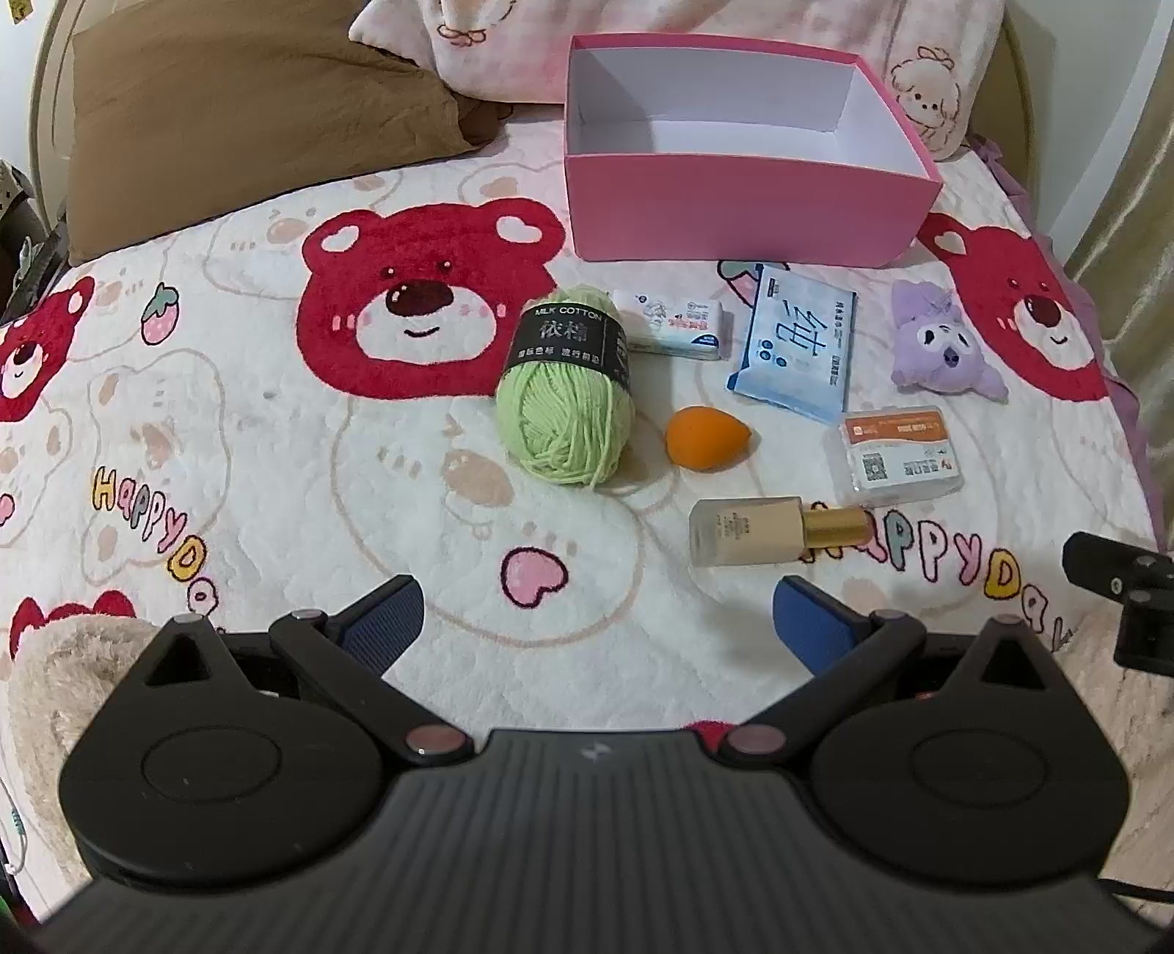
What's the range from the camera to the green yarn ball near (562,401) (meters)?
0.29 meters.
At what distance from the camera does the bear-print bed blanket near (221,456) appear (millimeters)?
354 millimeters.
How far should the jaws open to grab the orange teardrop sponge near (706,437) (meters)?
0.04 meters.
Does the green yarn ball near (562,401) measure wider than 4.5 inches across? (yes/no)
No.
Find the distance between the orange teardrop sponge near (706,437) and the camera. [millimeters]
324 millimeters.
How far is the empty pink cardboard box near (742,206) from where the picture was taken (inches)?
14 inches.
